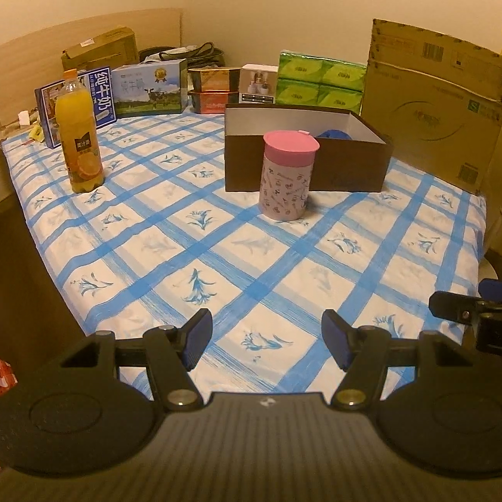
### If you ran np.flipud on the photo, which side would the brown open box at pixel (x=346, y=168) appear on, left or right?
[A] right [B] left
A

### To check whether a tray fits between them, you run a ruler from the orange juice bottle at pixel (x=78, y=135) toward the pink-lidded cup. Which way in the picture does it point, right or left?
[A] right [B] left
A

### If the photo were rotated 180 degrees, which side would the brown open box at pixel (x=346, y=168) end up on, left or right?
[A] left [B] right
A

### Which side of the image centre is crowded by the large cardboard box at pixel (x=433, y=112), right or left?
[A] left [B] right
B

